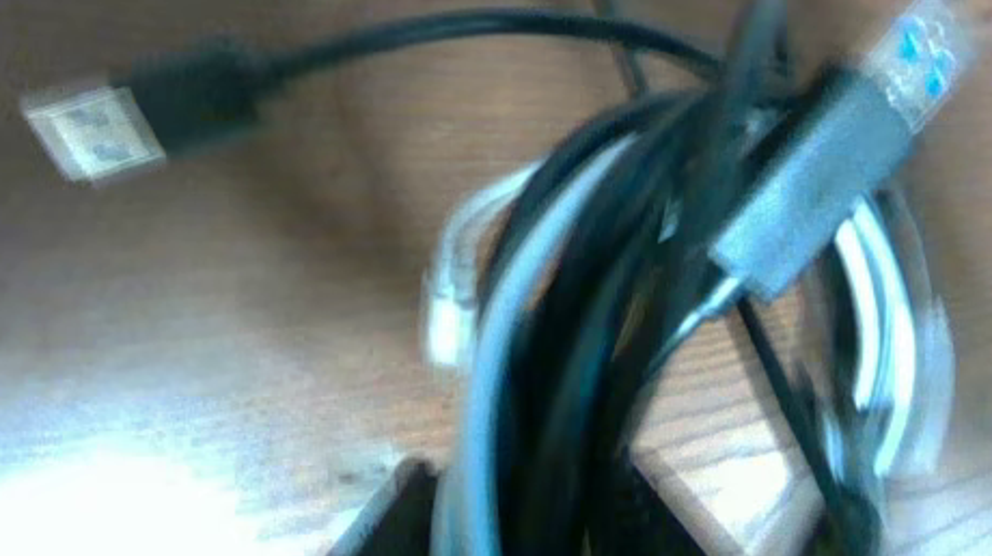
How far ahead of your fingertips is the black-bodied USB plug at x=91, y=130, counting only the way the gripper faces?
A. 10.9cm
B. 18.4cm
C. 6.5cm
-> C
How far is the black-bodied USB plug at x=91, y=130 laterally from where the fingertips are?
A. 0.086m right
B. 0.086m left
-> B
